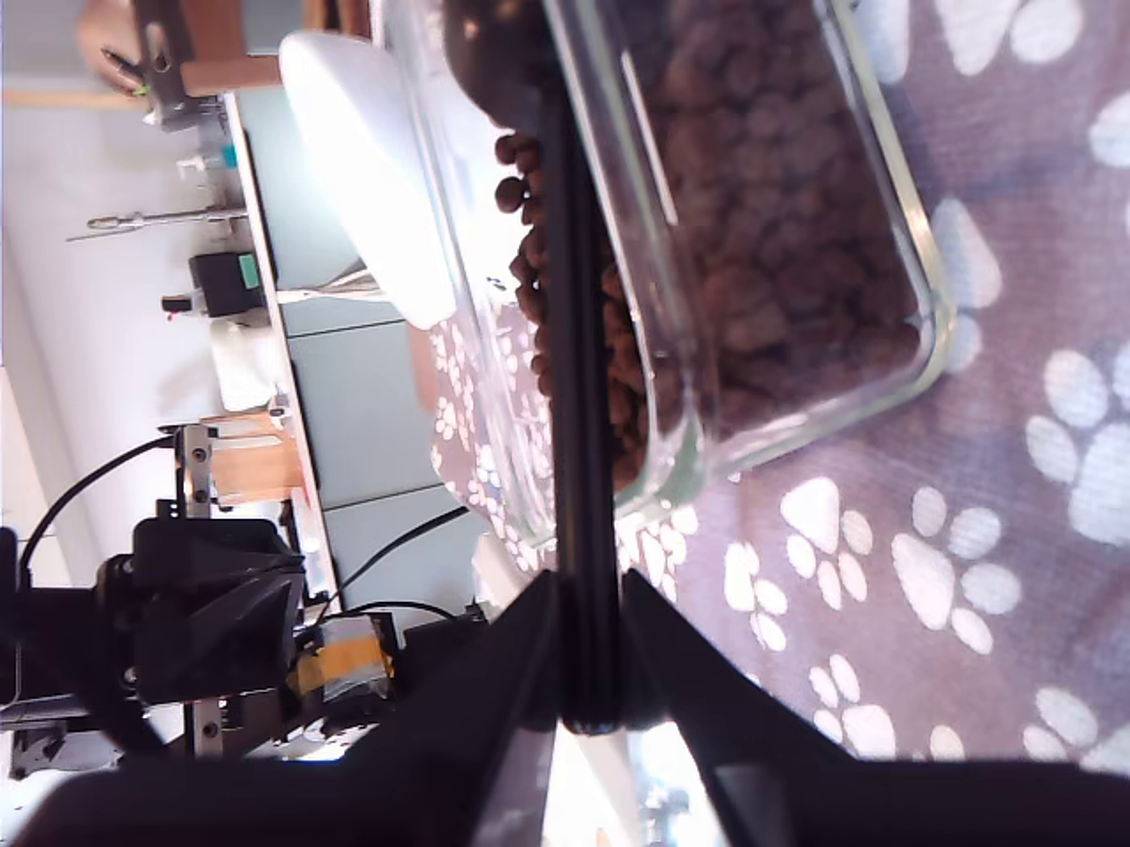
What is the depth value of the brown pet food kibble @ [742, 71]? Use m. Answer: ~0.136 m.
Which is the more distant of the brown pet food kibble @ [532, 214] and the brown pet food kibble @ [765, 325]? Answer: The brown pet food kibble @ [532, 214].
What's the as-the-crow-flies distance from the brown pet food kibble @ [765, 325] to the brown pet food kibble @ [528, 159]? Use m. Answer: ~0.068 m.
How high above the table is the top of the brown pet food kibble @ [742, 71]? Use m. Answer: ~0.035 m.
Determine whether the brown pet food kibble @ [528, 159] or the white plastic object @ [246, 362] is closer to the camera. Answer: The brown pet food kibble.
